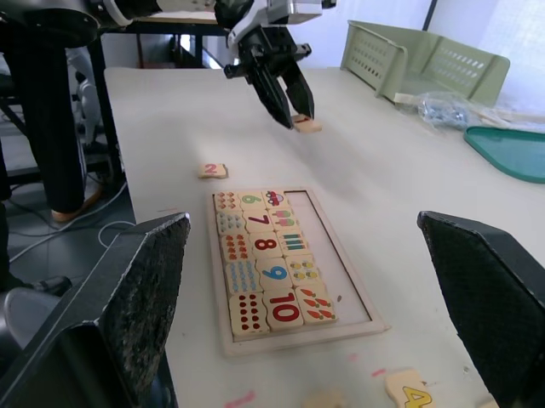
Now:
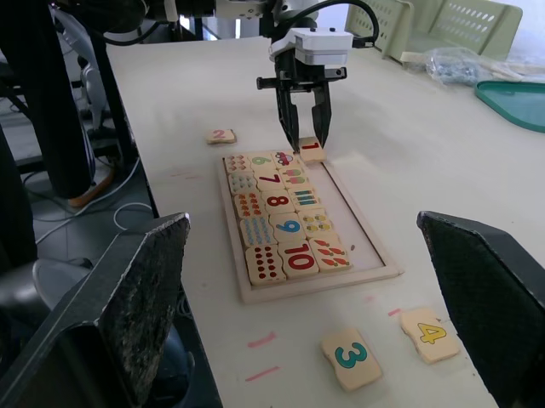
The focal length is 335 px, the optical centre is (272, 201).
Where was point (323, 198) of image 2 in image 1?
[311, 243]
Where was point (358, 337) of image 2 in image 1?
[342, 400]
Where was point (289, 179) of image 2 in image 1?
[279, 221]
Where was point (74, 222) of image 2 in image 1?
[57, 238]
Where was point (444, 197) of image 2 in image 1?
hidden
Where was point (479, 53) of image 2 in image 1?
[469, 98]
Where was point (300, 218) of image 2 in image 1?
[287, 264]
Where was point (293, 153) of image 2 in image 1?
[284, 192]
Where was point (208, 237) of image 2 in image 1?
[192, 281]
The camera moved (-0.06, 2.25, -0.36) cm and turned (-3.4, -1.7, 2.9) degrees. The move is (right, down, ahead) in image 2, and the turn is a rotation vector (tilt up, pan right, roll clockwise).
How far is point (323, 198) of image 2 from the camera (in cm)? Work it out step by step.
Match in image 1: (311, 243)
Lens distortion: small
Corrected for the turn = (311, 243) rotated by (3.4, 1.7, -2.9) degrees = (322, 221)
Shift in y = 221 - 198 = 23 px
Pixels from centre = 221 - 201 = 20 px
Depth = (focal length · move down - pixels from centre · move ahead) / shift = (335 · 2.25 - 20 · (-0.36)) / 23 = (753.75 - (-7.2)) / 23 = 760.95 / 23 = 33.1 cm
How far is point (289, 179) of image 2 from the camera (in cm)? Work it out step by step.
Match in image 1: (279, 221)
Lens distortion: small
Corrected for the turn = (279, 221) rotated by (3.4, 1.7, -2.9) degrees = (289, 200)
Shift in y = 200 - 179 = 21 px
Pixels from centre = 200 - 201 = -1 px
Depth = (focal length · move down - pixels from centre · move ahead) / shift = (335 · 2.25 - (-1) · (-0.36)) / 21 = (753.75 - 0.36) / 21 = 753.39 / 21 = 35.9 cm
